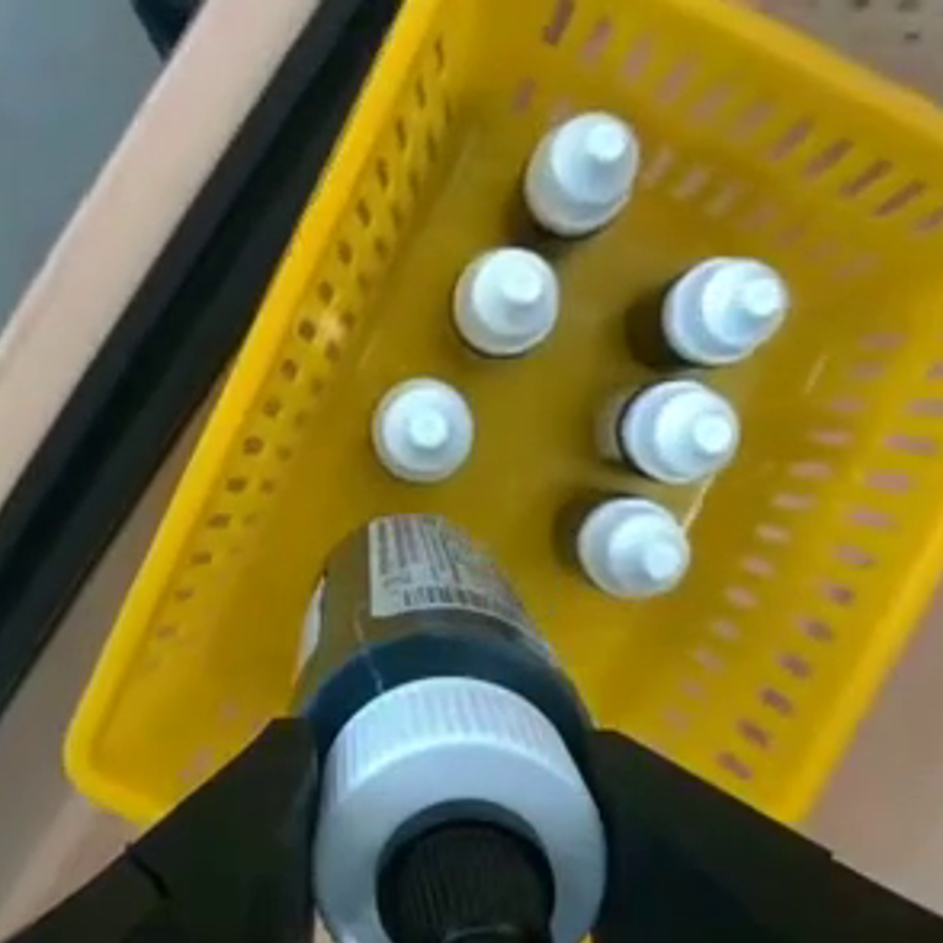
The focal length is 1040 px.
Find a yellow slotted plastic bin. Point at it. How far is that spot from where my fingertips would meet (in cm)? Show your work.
Where the fingertips would meet: at (448, 768), depth: about 11.0 cm
Yellow slotted plastic bin: at (938, 242), depth: about 17.7 cm
Ahead = object depth - fingertip depth = 17.7 - 11.0 = 6.7 cm
Right of the fingertips: about 9.1 cm
Down from the fingertips: about -7.8 cm
Total distance = sqrt(ahead^2 + right^2 + down^2) = sqrt(6.7^2 + 9.1^2 + (-7.8)^2) = 13.7 cm
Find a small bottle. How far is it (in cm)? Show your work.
Location: (424, 415)
Edge pixels: (423, 380), (423, 482)
Apparent size = 482 - 380 = 102 px
Real size: about 1.8 cm
Distance from the camera = focal length * real size / apparent size = 1040 * 1.8 / 102 = 18.4 cm
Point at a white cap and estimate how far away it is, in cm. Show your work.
Location: (505, 306)
Edge pixels: (505, 248), (505, 354)
Apparent size = 354 - 248 = 106 px
Real size: about 1.8 cm
Distance from the camera = focal length * real size / apparent size = 1040 * 1.8 / 106 = 17.7 cm
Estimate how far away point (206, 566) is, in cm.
19.0
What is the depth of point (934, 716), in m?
0.224
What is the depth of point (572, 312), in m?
0.211
